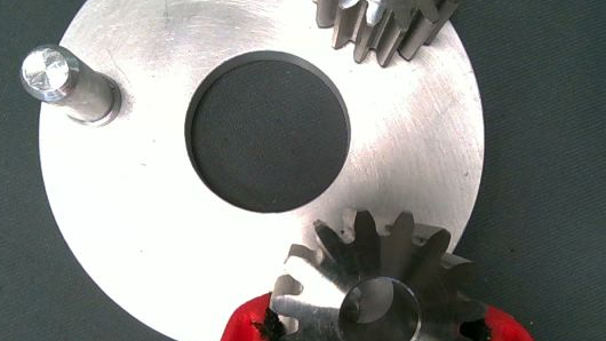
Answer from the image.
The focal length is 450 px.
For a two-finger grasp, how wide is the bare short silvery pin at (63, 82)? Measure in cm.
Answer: about 1.3 cm
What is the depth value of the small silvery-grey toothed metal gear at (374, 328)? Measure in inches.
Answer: about 3.3 in
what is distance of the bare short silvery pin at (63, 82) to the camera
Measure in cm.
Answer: about 10.7 cm
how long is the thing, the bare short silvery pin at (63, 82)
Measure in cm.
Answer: about 2.6 cm
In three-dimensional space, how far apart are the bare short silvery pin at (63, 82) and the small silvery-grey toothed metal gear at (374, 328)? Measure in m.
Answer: about 0.093 m
